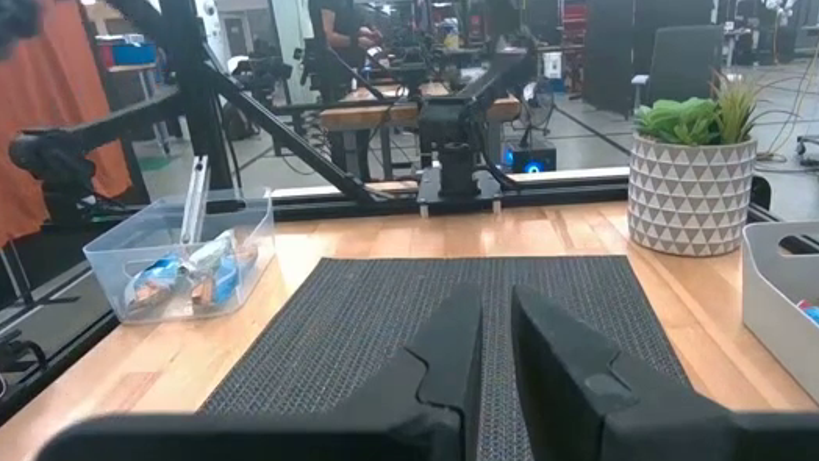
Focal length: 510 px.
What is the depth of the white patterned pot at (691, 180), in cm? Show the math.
Real size: about 12.0 cm
Edges: (688, 255), (693, 147)
Size in the image = sqrt((693 - 688)^2 + (255 - 147)^2) = 108 px
Distance from the camera = focal length * real size / size in the image = 510 * 12.0 / 108 = 56.7 cm
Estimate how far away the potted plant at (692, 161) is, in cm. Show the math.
Real size: about 17.2 cm
Edges: (680, 253), (701, 98)
Size in the image = sqrt((701 - 680)^2 + (253 - 98)^2) = 156 px
Distance from the camera = focal length * real size / size in the image = 510 * 17.2 / 156 = 56.2 cm
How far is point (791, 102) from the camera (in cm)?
415.2
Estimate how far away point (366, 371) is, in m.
0.40
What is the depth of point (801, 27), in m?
4.07
